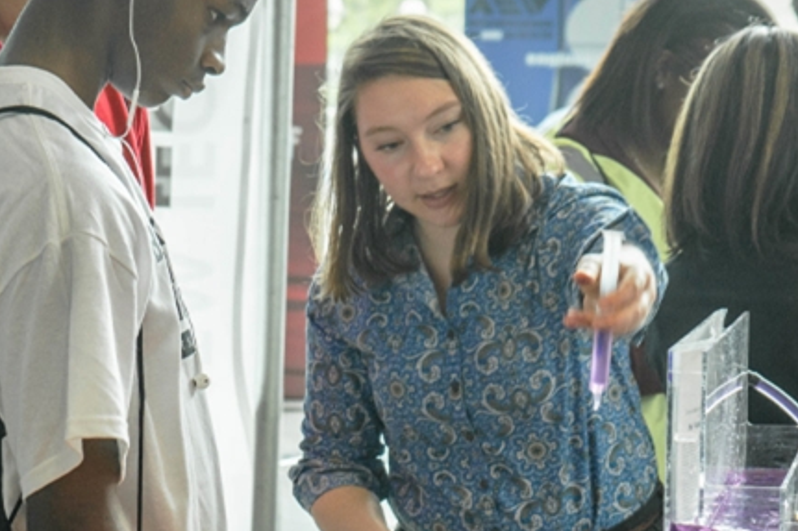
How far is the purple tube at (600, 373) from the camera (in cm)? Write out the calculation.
Edges: (604, 331), (596, 406)
True span ≈ 8.3 cm
Span in the image = √((604 - 596)² + (406 - 331)²) = 75 px
Focal length ≈ 1860 px
Depth = focal length × true span / span in the image = 1860 × 8.3 / 75 = 205.8 cm
